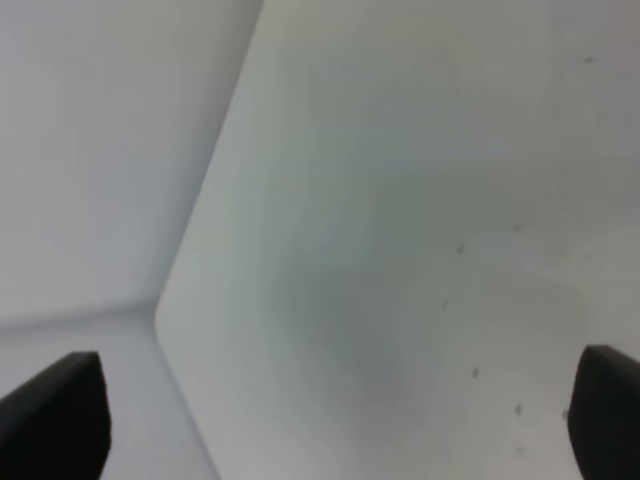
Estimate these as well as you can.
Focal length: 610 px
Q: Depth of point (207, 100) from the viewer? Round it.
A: 54 centimetres
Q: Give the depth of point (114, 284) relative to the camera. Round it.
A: 68 centimetres
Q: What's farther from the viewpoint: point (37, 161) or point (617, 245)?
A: point (37, 161)
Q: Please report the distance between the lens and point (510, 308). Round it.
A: 30 centimetres
